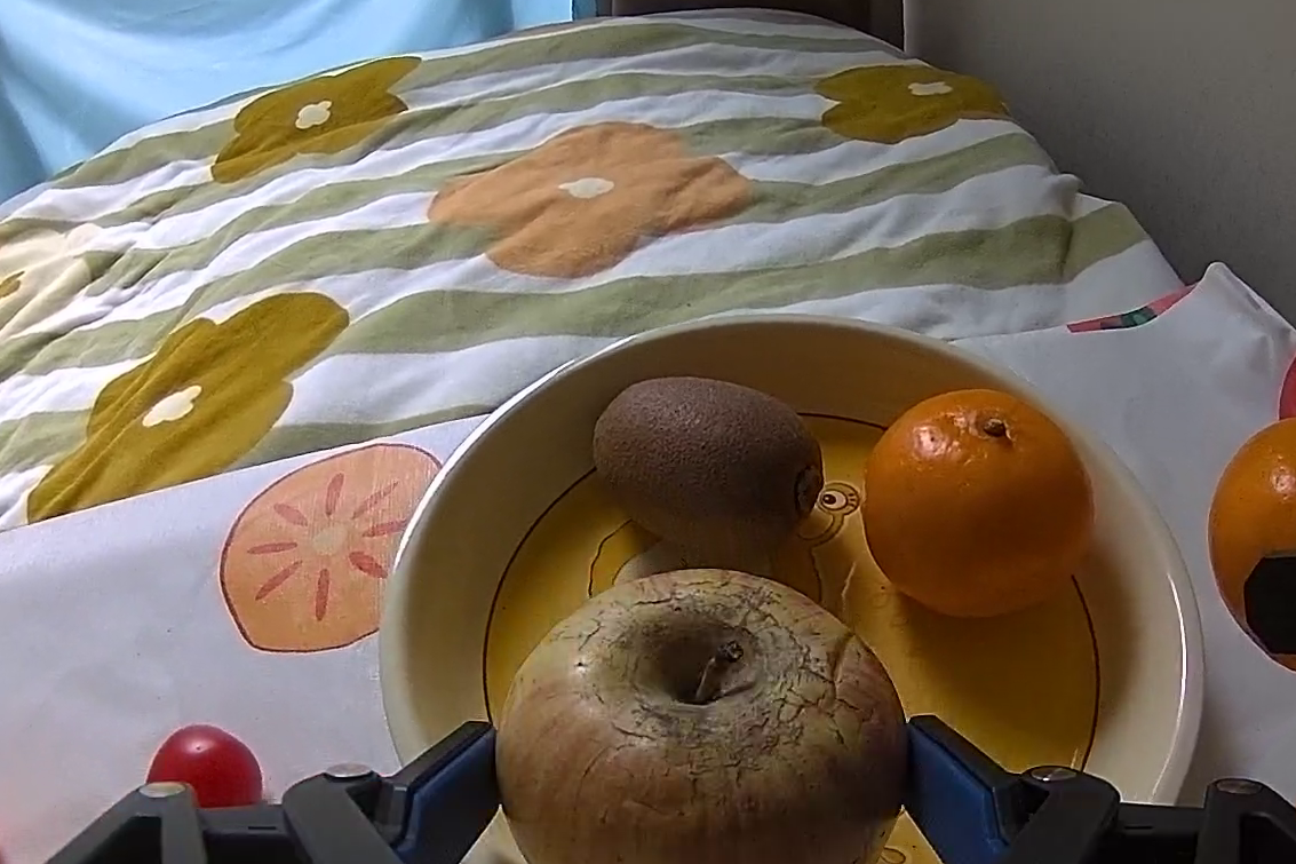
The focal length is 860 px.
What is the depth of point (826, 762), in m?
0.12
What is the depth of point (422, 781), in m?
0.11
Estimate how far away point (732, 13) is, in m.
1.09
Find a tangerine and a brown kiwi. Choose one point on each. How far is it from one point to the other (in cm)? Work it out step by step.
Tangerine: at (979, 514), depth ≈ 19.1 cm
Brown kiwi: at (706, 462), depth ≈ 21.7 cm
Gap across the image ≈ 6.5 cm
Depth gap = 21.7 - 19.1 = 2.6 cm
Straight-line distance = sqrt(gap across the image^2 + depth gap^2) = sqrt(6.5^2 + 2.6^2) = 7.0 cm
